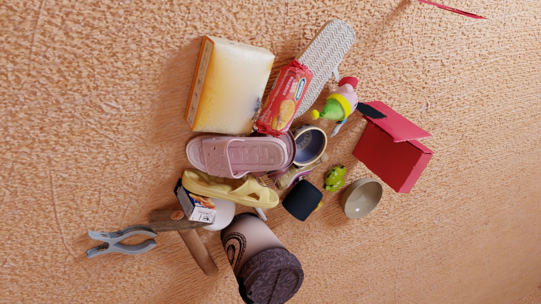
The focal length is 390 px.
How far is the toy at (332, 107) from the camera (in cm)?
98.0
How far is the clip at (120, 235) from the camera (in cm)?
95.1
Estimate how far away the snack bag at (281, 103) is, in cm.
86.2
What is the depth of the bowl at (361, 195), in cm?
125.8
